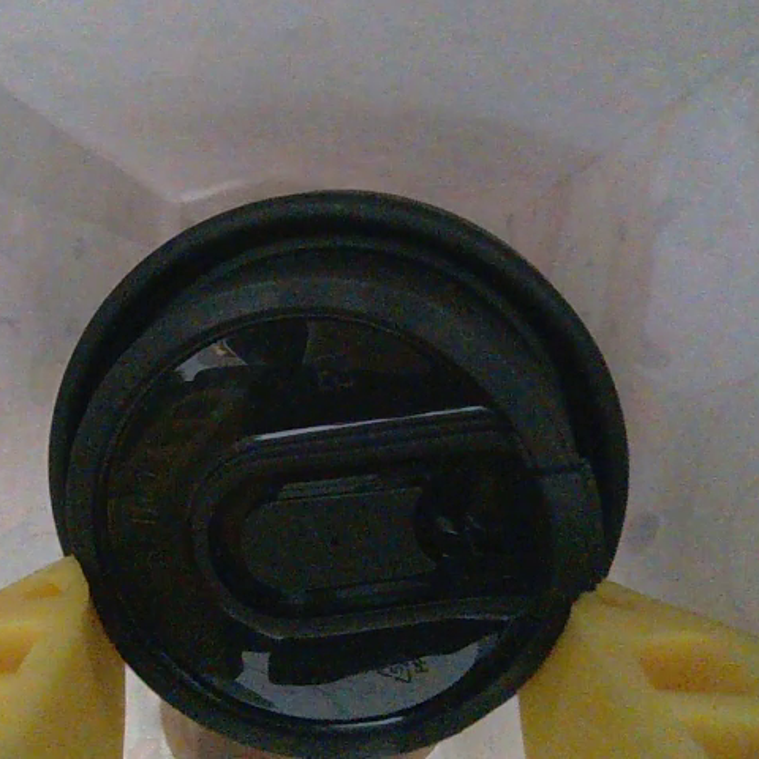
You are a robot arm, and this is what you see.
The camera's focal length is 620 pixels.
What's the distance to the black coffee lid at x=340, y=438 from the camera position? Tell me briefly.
Close to 78 mm.
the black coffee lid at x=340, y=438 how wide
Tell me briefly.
Around 75 mm, I'd say.
